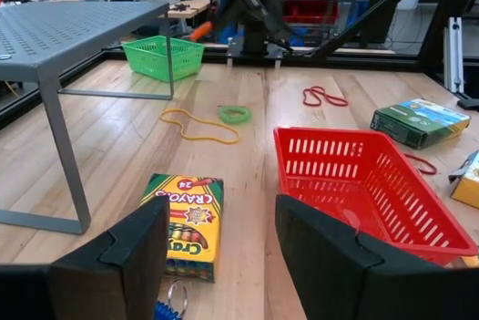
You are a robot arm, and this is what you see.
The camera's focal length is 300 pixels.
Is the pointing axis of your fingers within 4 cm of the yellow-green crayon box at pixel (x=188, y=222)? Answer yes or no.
No.
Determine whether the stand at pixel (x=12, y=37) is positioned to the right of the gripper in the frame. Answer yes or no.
No.
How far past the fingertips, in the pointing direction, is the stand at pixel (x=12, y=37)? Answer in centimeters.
Along the gripper's pointing direction, the stand at pixel (x=12, y=37) lies ahead of the fingertips by 17 cm.
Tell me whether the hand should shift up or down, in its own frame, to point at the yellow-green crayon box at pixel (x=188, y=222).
For pointing at the yellow-green crayon box at pixel (x=188, y=222), the required vertical shift in gripper coordinates is down.
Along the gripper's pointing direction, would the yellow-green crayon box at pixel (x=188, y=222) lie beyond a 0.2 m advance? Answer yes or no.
No.
